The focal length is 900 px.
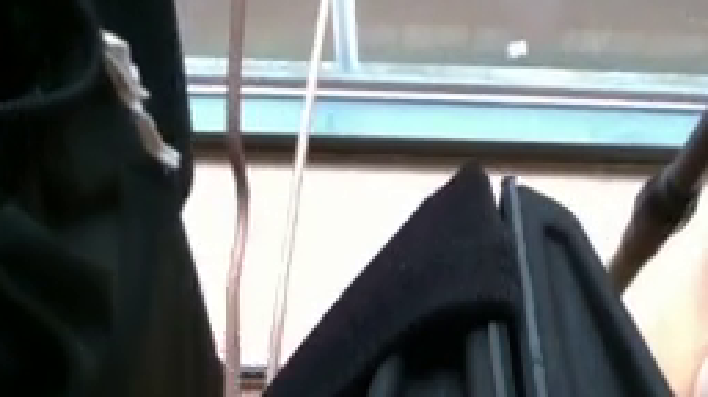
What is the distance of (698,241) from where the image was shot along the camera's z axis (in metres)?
1.347

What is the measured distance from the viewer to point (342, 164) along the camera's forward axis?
142.9 cm

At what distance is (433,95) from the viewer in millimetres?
1408

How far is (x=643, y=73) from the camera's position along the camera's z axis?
1.364m

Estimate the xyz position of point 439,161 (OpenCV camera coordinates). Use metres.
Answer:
(0.139, -0.057, 1.422)

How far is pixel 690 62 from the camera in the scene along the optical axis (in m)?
1.311

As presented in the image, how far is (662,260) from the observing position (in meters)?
1.336

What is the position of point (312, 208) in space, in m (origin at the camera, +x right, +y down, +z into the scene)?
(-0.060, 0.017, 1.391)

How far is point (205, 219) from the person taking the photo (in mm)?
1353

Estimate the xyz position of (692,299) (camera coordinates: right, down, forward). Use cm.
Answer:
(51.4, 15.2, 130.3)

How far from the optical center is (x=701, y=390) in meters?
1.160

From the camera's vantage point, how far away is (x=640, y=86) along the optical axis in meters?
1.383
